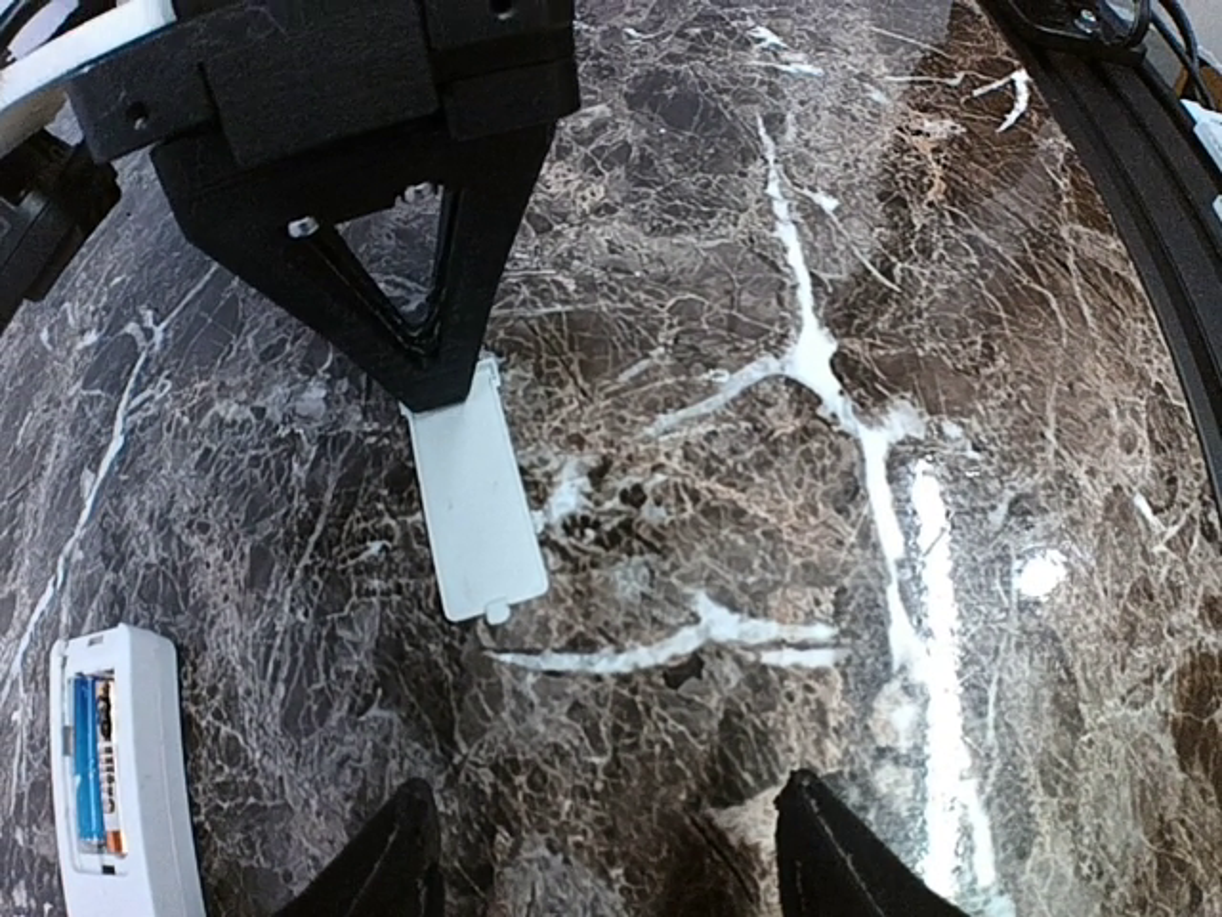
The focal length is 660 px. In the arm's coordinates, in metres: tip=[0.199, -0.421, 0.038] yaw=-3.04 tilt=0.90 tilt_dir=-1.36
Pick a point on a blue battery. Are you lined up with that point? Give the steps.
Blue battery: pixel (90, 830)
Where the gripper would land if it went straight down: (629, 801)
Offset right in the picture ~ -0.125 m
Offset up in the picture ~ -0.022 m
Picture right, in the arm's axes = (cos(yaw), sin(yaw)) = (cos(-3.04), sin(-3.04)) = (-0.995, -0.101)
Picture up, in the arm's axes = (-sin(yaw), cos(yaw)) = (0.101, -0.995)
Move = offset right * picture right + offset up * picture up = -0.125 * (-0.995, -0.101) + (-0.022) * (0.101, -0.995) = (0.122, 0.035) m
New position = tip + move = (0.199, -0.421) + (0.122, 0.035) = (0.321, -0.386) m
Distance to move = sqrt(0.122**2 + 0.035**2) = 0.127 m
Lined up (within 0.02 m)? 0.127 >= 0.02, so no
